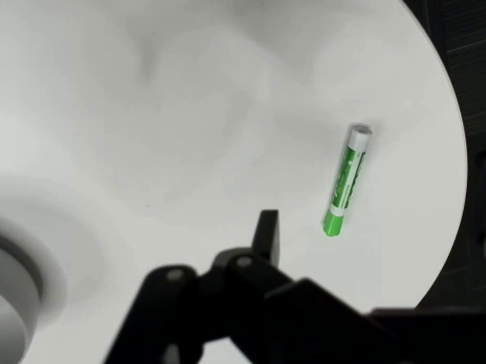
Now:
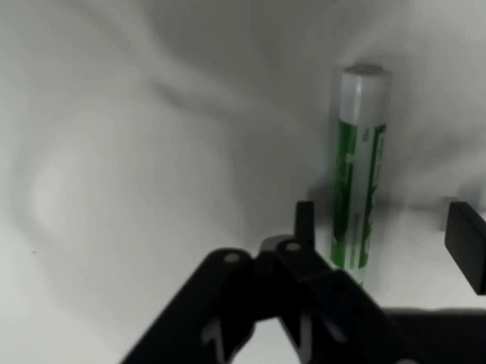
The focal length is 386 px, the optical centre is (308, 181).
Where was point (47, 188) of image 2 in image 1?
[210, 156]
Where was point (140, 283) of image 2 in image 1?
[236, 204]
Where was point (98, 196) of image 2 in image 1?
[231, 163]
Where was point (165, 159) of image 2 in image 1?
[265, 151]
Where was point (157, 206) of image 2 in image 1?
[255, 171]
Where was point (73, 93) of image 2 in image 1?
[236, 121]
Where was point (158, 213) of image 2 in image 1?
[255, 174]
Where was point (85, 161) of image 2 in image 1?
[231, 148]
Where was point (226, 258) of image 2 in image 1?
on the gripper
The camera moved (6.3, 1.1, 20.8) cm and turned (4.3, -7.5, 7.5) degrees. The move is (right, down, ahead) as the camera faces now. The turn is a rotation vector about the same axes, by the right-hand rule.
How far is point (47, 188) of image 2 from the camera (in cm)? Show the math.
In image 1: (210, 156)
Lens distortion: small
Corrected for the turn = (210, 156) rotated by (-4.3, 7.5, -7.5) degrees = (262, 195)
Disparity in x = 262 - 47 = 215 px
Pixels from centre = 262 - 308 = -46 px
Depth = (focal length × move right - pixels from centre × move ahead) / disparity = (386 × 6.3 - (-46) × 20.8) / 215 = (2431.8 - (-956.8)) / 215 = 3388.6 / 215 = 15.8 cm
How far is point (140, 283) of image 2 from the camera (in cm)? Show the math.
In image 1: (236, 204)
Lens distortion: small
Corrected for the turn = (236, 204) rotated by (-4.3, 7.5, -7.5) degrees = (292, 239)
Disparity in x = 292 - 140 = 152 px
Pixels from centre = 292 - 308 = -16 px
Depth = (focal length × move right - pixels from centre × move ahead) / disparity = (386 × 6.3 - (-16) × 20.8) / 152 = (2431.8 - (-332.8)) / 152 = 2764.6 / 152 = 18.2 cm
